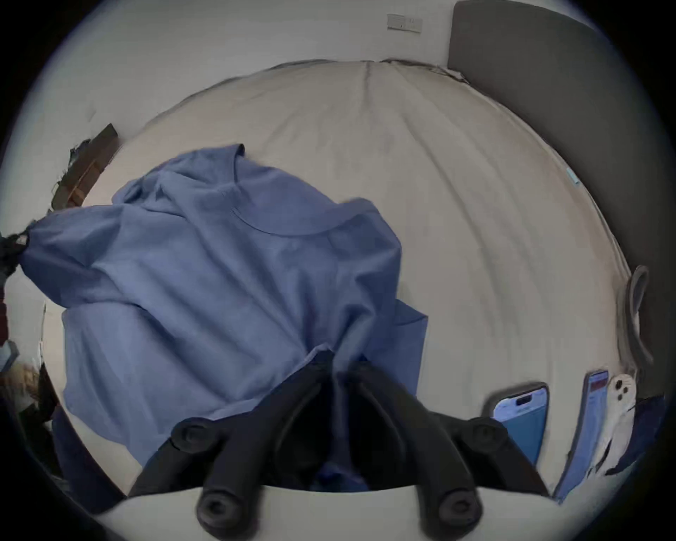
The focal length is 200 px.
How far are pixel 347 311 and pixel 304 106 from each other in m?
0.371

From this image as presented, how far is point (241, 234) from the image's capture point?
0.155m

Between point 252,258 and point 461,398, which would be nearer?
point 461,398

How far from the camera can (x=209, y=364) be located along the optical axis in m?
0.118

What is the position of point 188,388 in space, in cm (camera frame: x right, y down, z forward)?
(-11.4, 8.9, 10.8)

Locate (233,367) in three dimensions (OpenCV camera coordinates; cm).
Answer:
(-7.3, 6.8, 11.9)

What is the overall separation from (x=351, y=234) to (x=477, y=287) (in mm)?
109

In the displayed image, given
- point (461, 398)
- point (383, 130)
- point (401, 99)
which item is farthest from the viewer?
point (401, 99)

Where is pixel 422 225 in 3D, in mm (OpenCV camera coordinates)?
(71, -39, 157)

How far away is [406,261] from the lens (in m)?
0.144

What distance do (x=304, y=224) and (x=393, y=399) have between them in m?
0.132

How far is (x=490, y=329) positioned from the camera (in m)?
0.119

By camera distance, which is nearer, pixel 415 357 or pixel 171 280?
pixel 415 357

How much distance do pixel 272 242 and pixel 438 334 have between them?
0.457 ft

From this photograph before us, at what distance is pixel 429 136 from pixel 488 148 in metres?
0.108

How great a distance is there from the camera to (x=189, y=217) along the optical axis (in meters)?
0.163

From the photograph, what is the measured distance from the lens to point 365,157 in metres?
0.198

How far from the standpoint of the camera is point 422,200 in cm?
16.9

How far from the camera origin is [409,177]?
0.182 metres

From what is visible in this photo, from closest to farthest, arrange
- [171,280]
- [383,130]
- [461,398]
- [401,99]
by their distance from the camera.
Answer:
[461,398] < [171,280] < [383,130] < [401,99]

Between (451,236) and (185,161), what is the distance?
33.7cm

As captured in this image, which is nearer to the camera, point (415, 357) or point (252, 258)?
point (415, 357)

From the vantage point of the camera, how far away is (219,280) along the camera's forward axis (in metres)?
0.141
